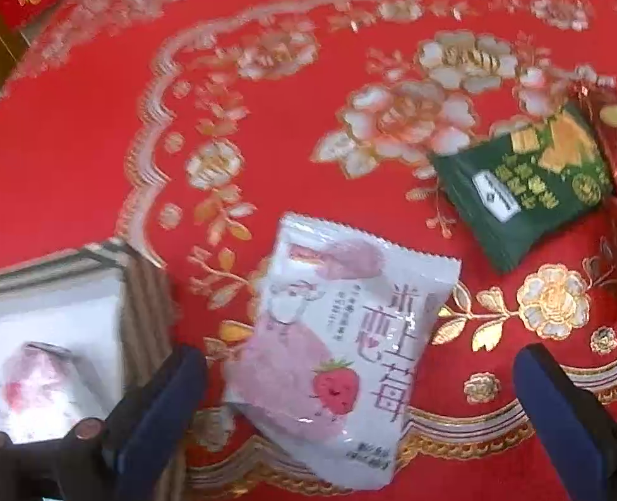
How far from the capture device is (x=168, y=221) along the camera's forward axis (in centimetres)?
16.5

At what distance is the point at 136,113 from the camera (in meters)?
0.20

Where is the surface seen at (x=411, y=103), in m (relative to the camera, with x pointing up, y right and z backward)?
(0.070, 0.048, -0.170)

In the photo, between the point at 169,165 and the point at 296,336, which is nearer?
the point at 296,336

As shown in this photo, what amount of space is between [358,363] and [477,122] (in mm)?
123

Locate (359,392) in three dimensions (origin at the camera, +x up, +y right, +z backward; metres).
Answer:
(-0.041, 0.014, -0.105)

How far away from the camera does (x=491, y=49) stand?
0.594 ft

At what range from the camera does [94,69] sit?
24.6cm

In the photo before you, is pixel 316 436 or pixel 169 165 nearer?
pixel 316 436

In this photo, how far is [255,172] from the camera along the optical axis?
0.17m

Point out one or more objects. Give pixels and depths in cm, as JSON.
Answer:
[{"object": "striped box", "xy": [144, 308], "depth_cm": 12.0}]

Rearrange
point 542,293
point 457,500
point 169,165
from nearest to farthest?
point 457,500 < point 542,293 < point 169,165

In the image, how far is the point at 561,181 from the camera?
0.421 feet

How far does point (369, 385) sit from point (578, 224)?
0.11m

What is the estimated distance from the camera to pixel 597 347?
0.11m

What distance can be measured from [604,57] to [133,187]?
0.939 feet

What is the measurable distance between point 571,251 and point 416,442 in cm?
9.3

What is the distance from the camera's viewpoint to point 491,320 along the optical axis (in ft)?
0.40
